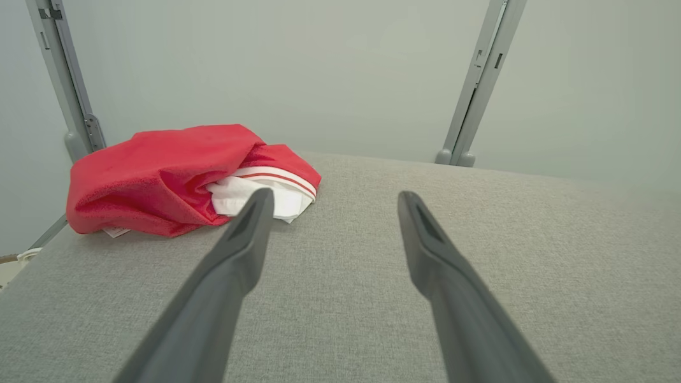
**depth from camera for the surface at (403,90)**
78.4 cm

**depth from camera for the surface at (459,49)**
73.0 cm

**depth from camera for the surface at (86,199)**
24.4 cm

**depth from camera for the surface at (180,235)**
31.1 cm

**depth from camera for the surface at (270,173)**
34.9 cm

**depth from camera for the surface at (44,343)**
21.3 cm

